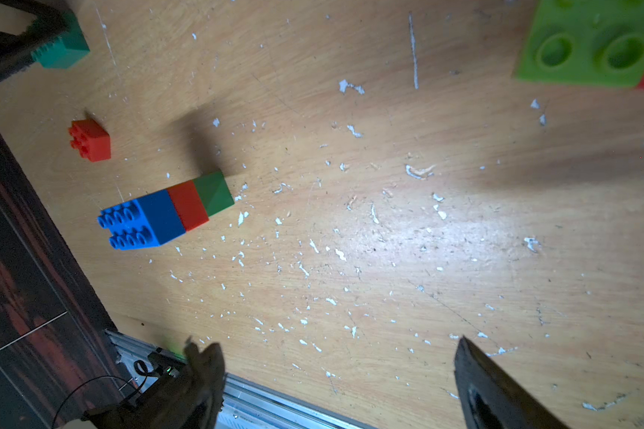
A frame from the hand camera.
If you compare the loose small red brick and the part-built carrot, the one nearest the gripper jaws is the part-built carrot.
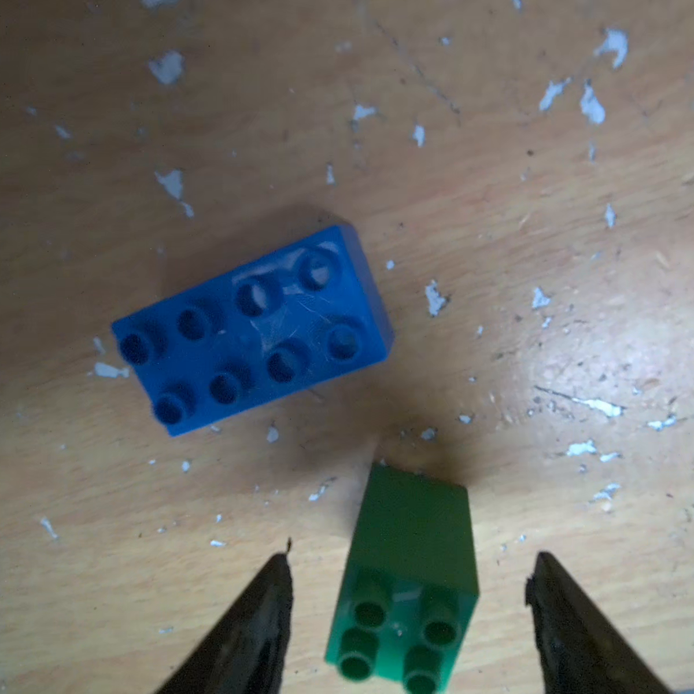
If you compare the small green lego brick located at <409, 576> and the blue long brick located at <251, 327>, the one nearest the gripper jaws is the small green lego brick.
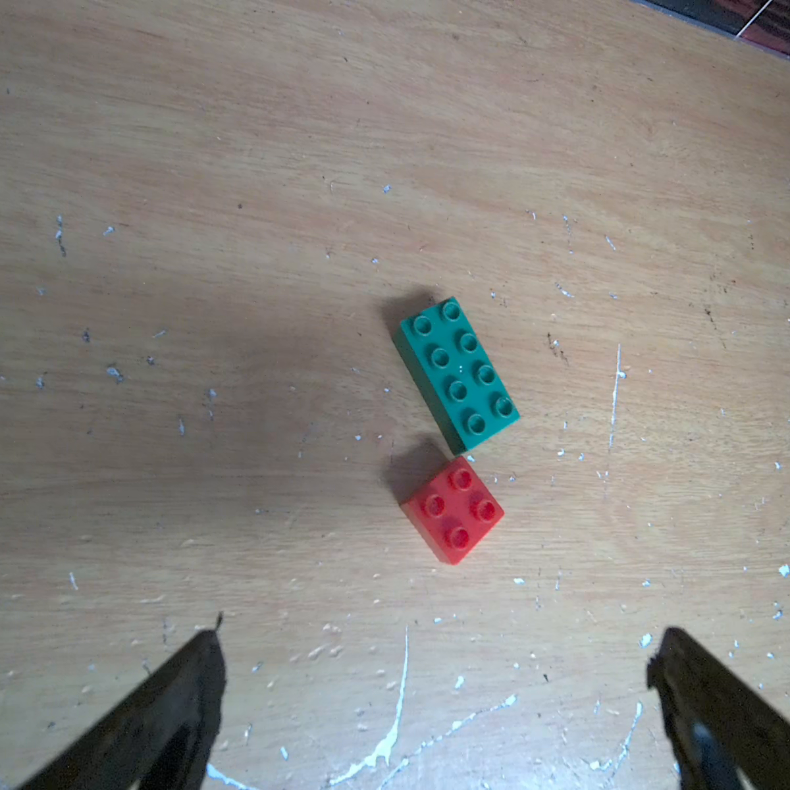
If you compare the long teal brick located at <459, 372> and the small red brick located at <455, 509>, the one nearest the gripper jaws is the small red brick.
